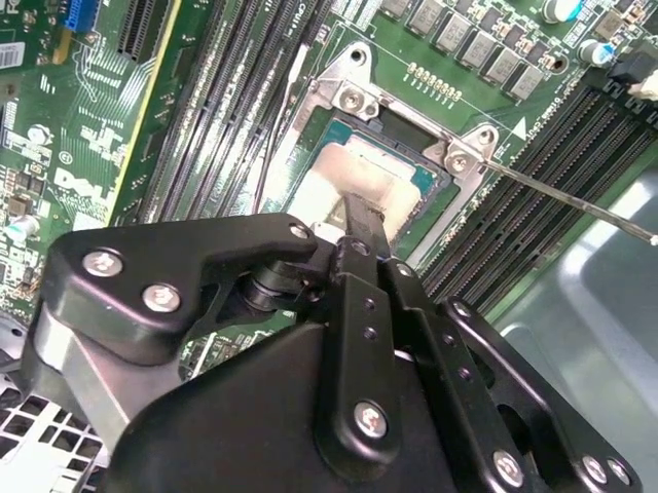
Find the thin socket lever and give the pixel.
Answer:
[576,199]

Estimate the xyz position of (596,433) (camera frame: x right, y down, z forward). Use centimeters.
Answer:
(6.1, 4.3, 9.1)

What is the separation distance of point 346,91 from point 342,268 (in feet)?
0.231

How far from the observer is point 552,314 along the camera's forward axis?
0.172 meters

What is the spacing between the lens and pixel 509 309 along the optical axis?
0.632ft

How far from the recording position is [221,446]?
56 mm

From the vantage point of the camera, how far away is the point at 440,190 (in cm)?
16.3

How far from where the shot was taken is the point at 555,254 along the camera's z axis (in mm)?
178

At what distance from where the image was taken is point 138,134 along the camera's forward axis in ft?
0.407

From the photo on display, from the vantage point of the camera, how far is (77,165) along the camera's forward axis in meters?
0.165

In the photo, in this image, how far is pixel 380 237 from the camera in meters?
0.142

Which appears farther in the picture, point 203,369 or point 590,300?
point 203,369

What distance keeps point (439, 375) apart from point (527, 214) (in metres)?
0.113

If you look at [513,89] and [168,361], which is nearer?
[168,361]

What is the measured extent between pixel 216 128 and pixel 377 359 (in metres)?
0.112

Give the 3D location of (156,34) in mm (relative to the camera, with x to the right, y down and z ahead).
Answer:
(-59, -72, 138)

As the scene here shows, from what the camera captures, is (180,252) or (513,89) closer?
(180,252)

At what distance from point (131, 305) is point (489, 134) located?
0.138 m
